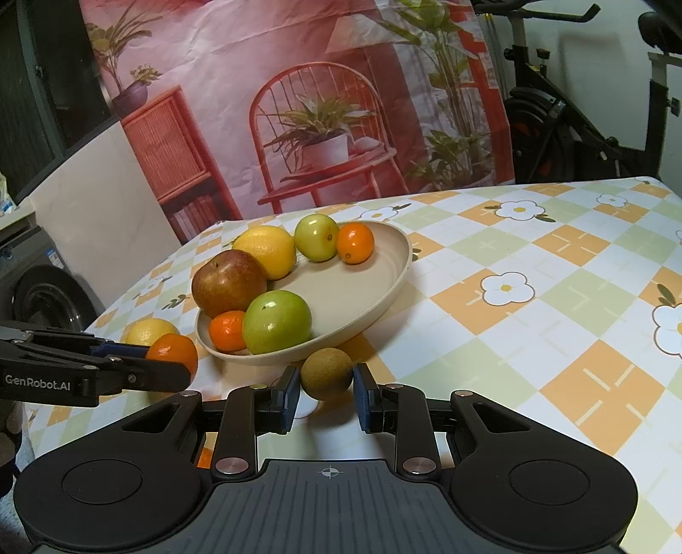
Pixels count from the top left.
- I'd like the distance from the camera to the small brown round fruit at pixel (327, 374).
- 14.2 cm
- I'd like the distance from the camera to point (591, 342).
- 13.3 cm
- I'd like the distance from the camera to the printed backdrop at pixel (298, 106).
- 80.2 cm
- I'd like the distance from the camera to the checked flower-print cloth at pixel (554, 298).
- 17.2 cm
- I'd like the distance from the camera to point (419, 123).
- 90.0 cm
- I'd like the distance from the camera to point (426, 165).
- 97.4 cm
